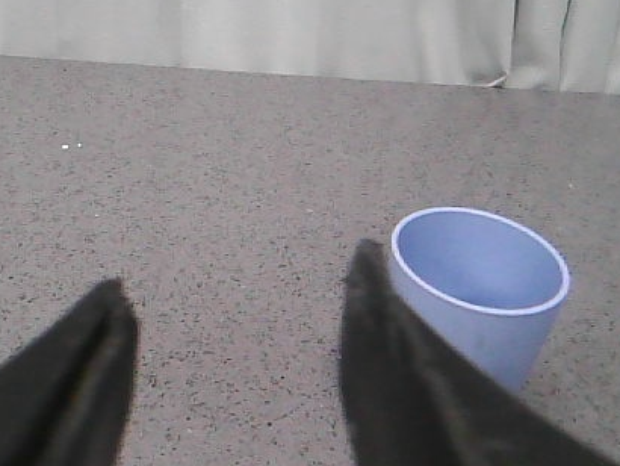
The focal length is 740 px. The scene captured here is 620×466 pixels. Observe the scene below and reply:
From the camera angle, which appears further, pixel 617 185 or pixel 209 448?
pixel 617 185

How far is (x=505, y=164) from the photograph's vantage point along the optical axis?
0.655 meters

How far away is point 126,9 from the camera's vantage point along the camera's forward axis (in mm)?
713

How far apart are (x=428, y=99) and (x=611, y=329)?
1.100 ft

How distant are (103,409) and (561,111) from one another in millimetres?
734

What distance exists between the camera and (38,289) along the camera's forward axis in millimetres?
450

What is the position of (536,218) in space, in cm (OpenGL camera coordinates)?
(17.3, 1.2, -58.7)

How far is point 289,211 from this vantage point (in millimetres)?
555

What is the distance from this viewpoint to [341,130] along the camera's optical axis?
0.674m

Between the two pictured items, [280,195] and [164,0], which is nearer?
[280,195]

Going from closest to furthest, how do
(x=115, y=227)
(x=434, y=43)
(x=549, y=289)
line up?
(x=549, y=289)
(x=115, y=227)
(x=434, y=43)

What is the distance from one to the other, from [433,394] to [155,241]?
0.430m

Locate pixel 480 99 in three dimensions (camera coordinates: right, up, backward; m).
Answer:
(0.174, 0.137, -0.767)

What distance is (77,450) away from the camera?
9.0 centimetres

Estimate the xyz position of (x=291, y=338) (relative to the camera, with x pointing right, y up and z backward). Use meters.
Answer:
(-0.011, -0.061, -0.443)

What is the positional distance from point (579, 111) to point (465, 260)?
1.460ft

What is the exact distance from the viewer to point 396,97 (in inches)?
29.46

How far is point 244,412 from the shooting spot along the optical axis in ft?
1.290

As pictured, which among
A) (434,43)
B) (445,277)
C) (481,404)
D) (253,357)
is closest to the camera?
(481,404)

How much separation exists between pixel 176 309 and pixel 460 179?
0.285 metres

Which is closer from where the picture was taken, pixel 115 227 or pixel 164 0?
pixel 115 227

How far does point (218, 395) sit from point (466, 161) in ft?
1.132

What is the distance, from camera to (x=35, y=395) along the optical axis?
0.082 m
